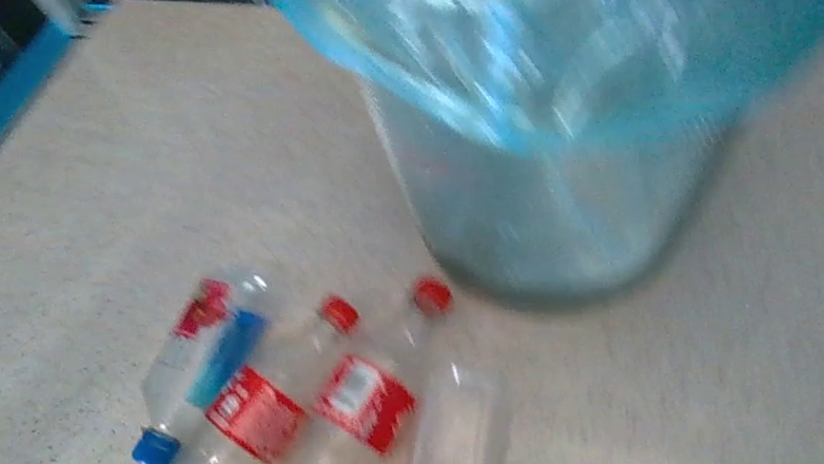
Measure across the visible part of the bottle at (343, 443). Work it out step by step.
True span ≈ 5.1 cm
Edge pixels: (310, 422), (376, 463)
Span in pixels = √((376 - 310)² + (463 - 422)²) = 78 px
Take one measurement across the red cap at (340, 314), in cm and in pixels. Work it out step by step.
True span ≈ 3.0 cm
Edge pixels: (324, 301), (355, 326)
Span in pixels = √((355 - 324)² + (326 - 301)²) = 40 px
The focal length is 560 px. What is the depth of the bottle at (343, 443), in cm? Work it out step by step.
Distance from the camera = focal length · true span / span in pixels = 560 · 5.1 / 78 = 36.6 cm
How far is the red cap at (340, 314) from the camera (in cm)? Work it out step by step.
Distance from the camera = focal length · true span / span in pixels = 560 · 3.0 / 40 = 42.0 cm
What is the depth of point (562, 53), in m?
0.188
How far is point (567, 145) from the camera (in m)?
0.223
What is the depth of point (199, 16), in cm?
69.9
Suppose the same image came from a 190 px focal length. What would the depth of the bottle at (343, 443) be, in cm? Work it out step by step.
Distance from the camera = focal length · true span / span in pixels = 190 · 5.1 / 78 = 12.4 cm
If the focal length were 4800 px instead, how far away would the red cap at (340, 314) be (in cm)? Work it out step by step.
Distance from the camera = focal length · true span / span in pixels = 4800 · 3.0 / 40 = 360.0 cm
